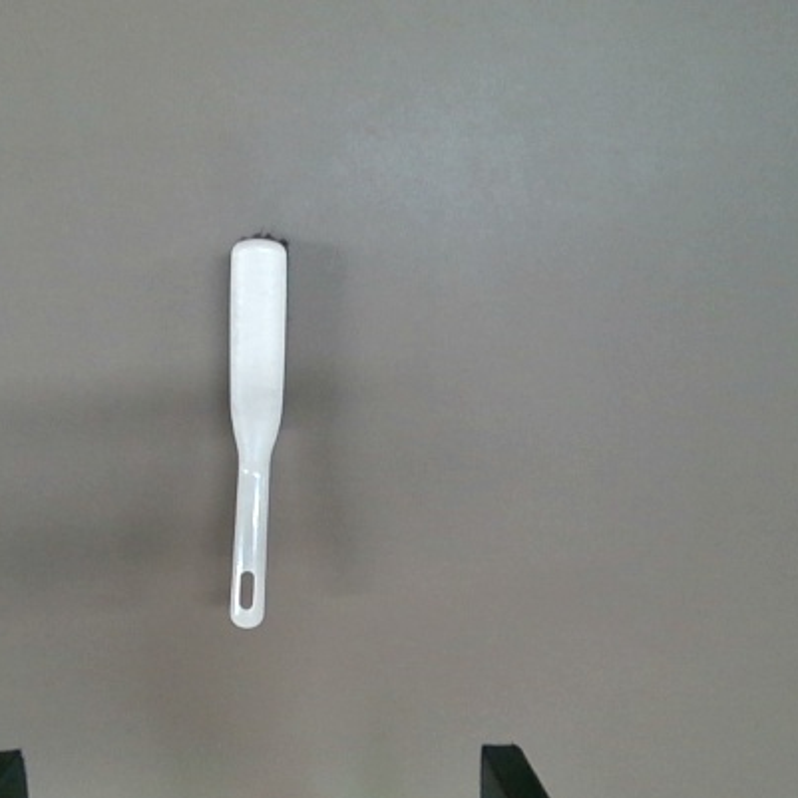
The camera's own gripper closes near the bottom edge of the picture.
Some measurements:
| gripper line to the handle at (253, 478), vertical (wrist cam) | Up by 1.2 centimeters |
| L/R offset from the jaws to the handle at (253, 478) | Left by 2.4 centimeters |
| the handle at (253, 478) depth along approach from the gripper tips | 42.6 centimeters |
